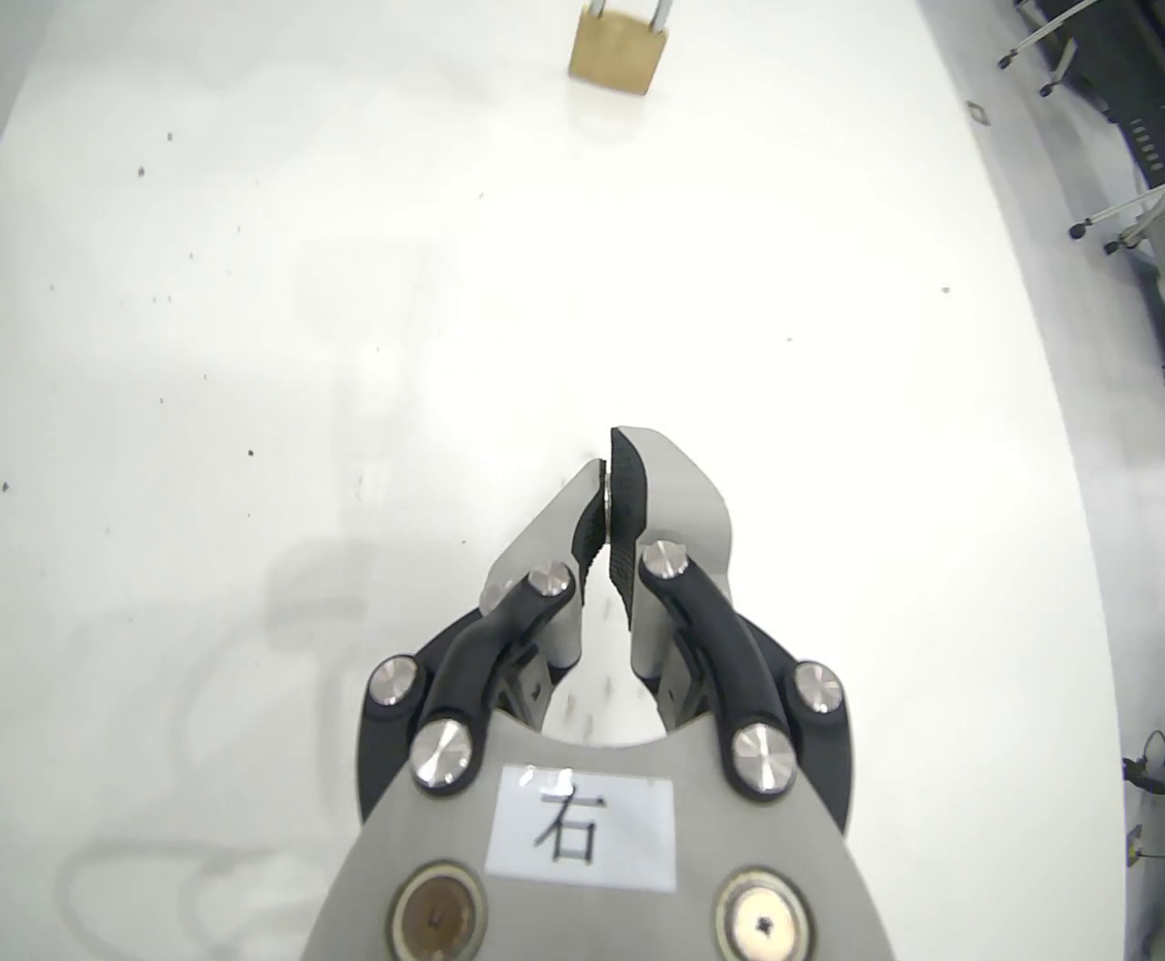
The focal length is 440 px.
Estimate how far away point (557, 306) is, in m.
0.189
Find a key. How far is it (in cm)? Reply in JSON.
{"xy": [605, 495], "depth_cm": 11.4}
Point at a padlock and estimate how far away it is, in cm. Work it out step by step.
Pixel: (618, 48)
Opposite edges: (577, 30), (663, 50)
Size in the image = √((663 − 577)² + (50 − 30)²) = 88 px
Physical size ≈ 4.4 cm
Depth = focal length × physical size ÷ size in the image = 440 × 4.4 ÷ 88 = 22.0 cm
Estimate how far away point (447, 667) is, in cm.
6.9
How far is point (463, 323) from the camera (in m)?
0.178
